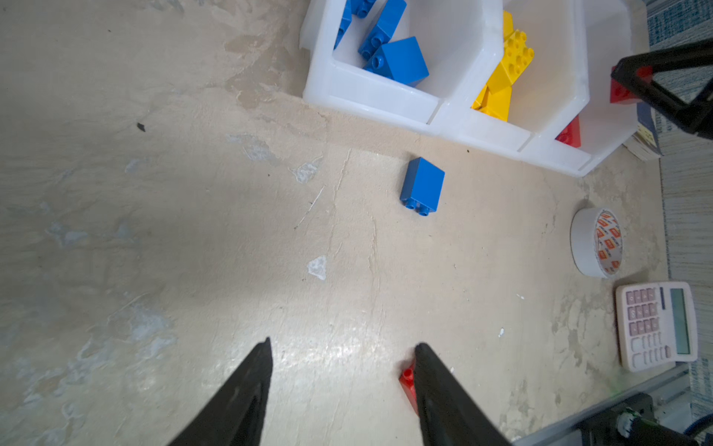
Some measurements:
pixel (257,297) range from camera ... 18 centimeters.
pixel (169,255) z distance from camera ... 16 centimeters.
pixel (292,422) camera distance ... 18 centimeters.
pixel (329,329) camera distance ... 19 centimeters.
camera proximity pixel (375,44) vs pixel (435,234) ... Pixel (375,44).
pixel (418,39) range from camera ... 24 centimeters.
